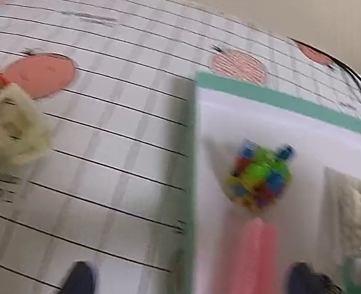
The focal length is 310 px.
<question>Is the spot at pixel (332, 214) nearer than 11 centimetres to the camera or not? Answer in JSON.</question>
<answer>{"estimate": false}</answer>
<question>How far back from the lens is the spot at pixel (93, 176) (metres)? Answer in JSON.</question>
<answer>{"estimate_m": 0.202}</answer>
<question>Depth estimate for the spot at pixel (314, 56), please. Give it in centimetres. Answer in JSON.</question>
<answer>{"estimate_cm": 39.1}</answer>
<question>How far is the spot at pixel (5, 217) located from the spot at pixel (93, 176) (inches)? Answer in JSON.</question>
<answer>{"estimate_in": 2.6}</answer>
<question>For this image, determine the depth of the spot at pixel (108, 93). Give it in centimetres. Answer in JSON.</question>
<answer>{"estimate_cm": 25.1}</answer>
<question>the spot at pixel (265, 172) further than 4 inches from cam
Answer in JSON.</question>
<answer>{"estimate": true}</answer>
